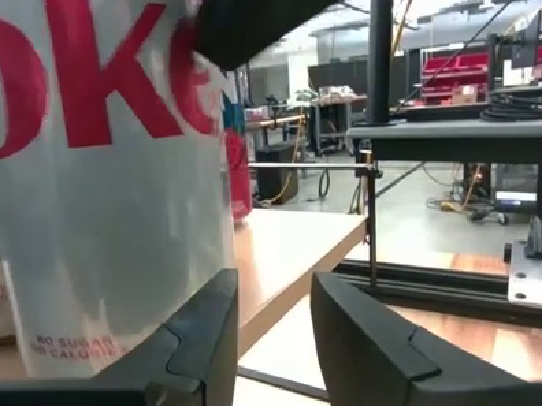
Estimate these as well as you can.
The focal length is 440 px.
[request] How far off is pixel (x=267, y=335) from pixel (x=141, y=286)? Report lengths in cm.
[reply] roughly 34.0 centimeters
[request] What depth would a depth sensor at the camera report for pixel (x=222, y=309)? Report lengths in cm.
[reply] roughly 8.0 centimeters
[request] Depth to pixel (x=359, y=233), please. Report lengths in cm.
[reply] roughly 27.8 centimeters
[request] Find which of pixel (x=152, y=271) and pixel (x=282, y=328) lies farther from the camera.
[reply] pixel (x=282, y=328)
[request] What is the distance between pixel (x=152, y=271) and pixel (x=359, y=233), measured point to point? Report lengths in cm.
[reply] roughly 19.0 centimeters
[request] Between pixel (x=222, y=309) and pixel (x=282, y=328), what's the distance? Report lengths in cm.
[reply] roughly 37.8 centimeters
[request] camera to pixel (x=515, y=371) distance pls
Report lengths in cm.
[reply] roughly 36.1 centimeters
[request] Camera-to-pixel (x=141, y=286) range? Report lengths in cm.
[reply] roughly 10.7 centimeters
